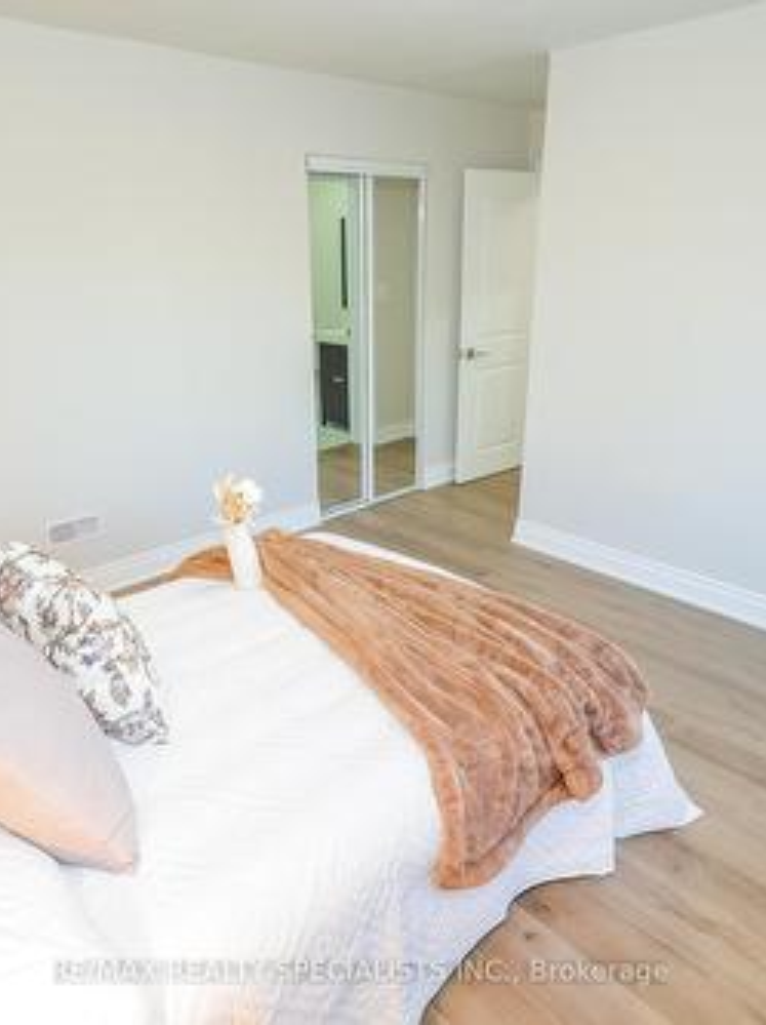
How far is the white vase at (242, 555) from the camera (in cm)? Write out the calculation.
Endpoints: (234, 523), (252, 589)
Real size ≈ 21.0 cm
Size in the image = sqrt((252 - 234)^2 + (589 - 523)^2) = 68 px
Focal length ≈ 740 px
Depth = focal length * real size / size in the image = 740 * 21.0 / 68 = 228.5 cm
